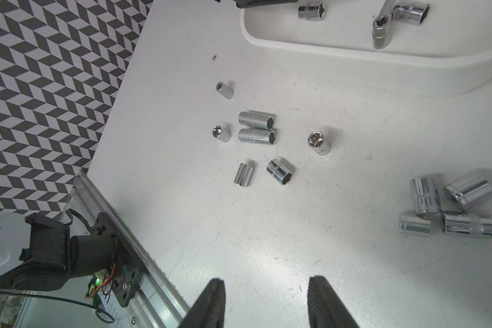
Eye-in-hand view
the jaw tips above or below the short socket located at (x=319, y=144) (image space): below
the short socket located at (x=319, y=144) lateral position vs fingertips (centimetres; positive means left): -6.4
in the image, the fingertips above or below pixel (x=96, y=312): above
